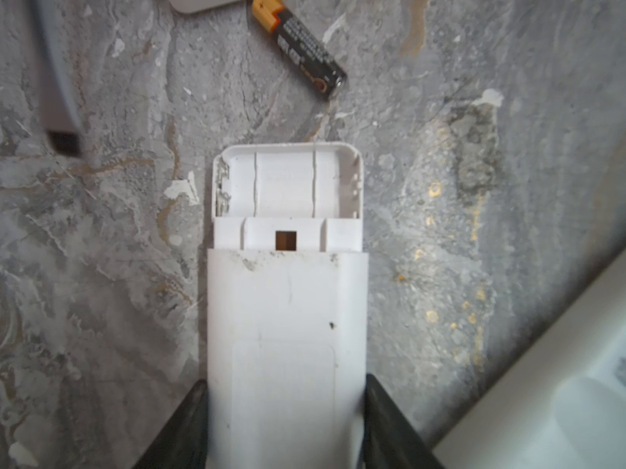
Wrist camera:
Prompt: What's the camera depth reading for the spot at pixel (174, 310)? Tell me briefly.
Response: Maybe 10 cm.

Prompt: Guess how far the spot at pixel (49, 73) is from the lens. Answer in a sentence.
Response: The spot at pixel (49, 73) sits about 10 cm away.

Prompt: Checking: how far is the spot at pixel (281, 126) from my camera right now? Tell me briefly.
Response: Roughly 10 cm.

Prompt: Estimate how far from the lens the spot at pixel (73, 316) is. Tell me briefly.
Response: Roughly 9 cm from the viewpoint.

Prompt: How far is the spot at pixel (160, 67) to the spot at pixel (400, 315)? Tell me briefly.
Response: 13 cm

